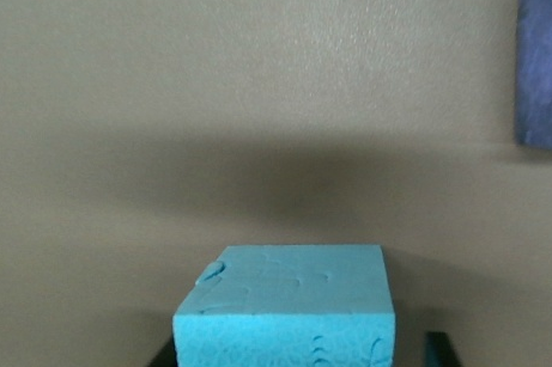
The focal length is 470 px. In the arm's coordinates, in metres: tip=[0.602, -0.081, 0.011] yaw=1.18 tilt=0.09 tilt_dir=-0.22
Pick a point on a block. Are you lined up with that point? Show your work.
Block: pixel (283, 329)
Where the gripper would land: (312, 348)
Offset right in the picture ~ -0.005 m
Offset up in the picture ~ 0.028 m
Picture right, in the arm's axes = (cos(yaw), sin(yaw)) = (cos(1.18), sin(1.18)) = (0.381, 0.925)
Picture up, in the arm's axes = (-sin(yaw), cos(yaw)) = (-0.925, 0.381)
Move = offset right * picture right + offset up * picture up = -0.005 * (0.381, 0.925) + 0.028 * (-0.925, 0.381) = (-0.028, 0.006) m
New position = tip + move = (0.602, -0.081) + (-0.028, 0.006) = (0.574, -0.075) m
Length of the move = sqrt((-0.028)**2 + 0.006**2) = 0.029 m
Lined up (within 0.02 m)? 0.029 >= 0.02, so no
